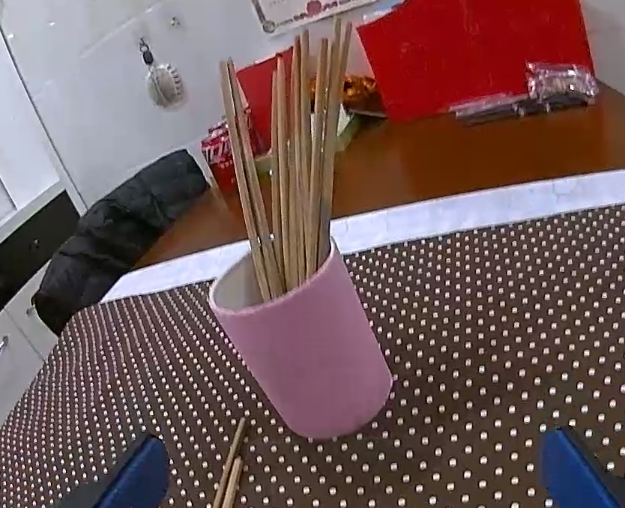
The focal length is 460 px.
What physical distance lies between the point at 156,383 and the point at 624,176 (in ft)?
1.67

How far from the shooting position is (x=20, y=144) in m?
1.35

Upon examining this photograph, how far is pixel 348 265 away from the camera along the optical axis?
456mm

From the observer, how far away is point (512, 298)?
32.0 centimetres

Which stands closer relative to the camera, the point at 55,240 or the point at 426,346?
the point at 426,346

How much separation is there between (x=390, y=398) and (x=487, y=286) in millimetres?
123

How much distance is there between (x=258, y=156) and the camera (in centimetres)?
98.7

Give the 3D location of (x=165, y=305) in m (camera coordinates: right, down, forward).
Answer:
(-0.179, 0.059, 0.543)

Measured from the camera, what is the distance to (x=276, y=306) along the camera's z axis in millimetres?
232

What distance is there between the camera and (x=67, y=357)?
542mm

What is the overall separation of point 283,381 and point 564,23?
30.32 inches

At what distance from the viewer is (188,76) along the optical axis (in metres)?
1.12

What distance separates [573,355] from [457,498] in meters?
0.12

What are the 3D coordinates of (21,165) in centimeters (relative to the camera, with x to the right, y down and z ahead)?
(-104.1, -34.0, 139.6)

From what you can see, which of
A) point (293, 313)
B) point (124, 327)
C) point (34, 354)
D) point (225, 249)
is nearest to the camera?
point (293, 313)

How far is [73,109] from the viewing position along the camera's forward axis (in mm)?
1257

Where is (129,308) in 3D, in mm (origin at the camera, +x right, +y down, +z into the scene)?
(-245, 67, 580)

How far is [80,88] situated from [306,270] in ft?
4.18

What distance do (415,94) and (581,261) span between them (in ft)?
1.91

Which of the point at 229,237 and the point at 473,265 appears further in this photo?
the point at 229,237

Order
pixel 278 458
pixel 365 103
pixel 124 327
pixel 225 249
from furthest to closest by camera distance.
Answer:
1. pixel 365 103
2. pixel 225 249
3. pixel 124 327
4. pixel 278 458

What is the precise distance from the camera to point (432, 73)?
2.570 feet
